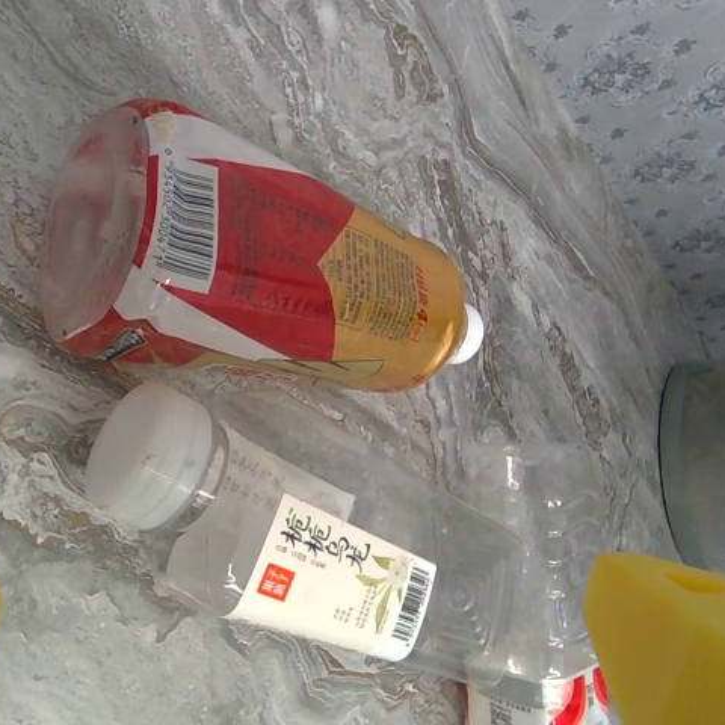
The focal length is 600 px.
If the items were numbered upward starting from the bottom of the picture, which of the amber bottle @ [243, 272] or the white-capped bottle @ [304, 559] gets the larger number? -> The amber bottle.
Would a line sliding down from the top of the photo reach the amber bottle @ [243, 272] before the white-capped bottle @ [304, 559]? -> Yes.
